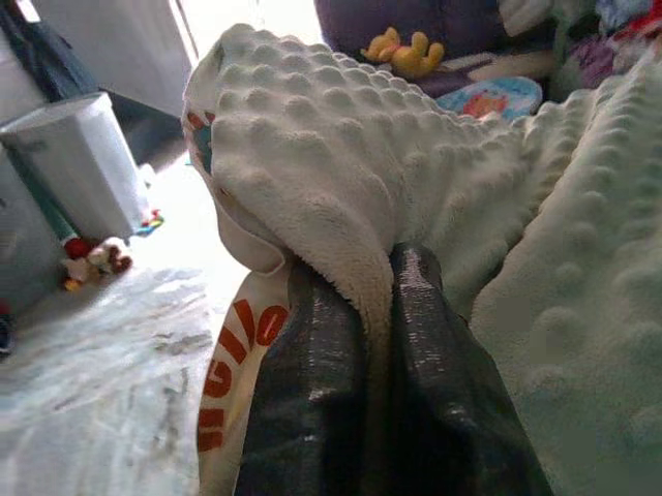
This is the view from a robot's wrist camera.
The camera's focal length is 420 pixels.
Farther one, the spot at <632, 231> or the spot at <377, 288>? Use a full sentence. Answer: Between the spot at <632, 231> and the spot at <377, 288>, the one lying at greater depth is the spot at <632, 231>.
Where along the depth axis is the spot at <461, 298>, counting from the camera? Roughly is fine. Use a full sentence. Answer: The camera's distance to the spot at <461, 298> comes out to 11 cm.
Could you estimate how far the spot at <145, 416> is from the camera? Roughly is fine. Use a full sentence. Answer: From the lens, the spot at <145, 416> is about 106 cm away.
Which sits closer to the camera, the spot at <140, 338> or the spot at <46, 466>, in this frame? Use a full sentence. Answer: Between the spot at <140, 338> and the spot at <46, 466>, the one more in the foreground is the spot at <46, 466>.
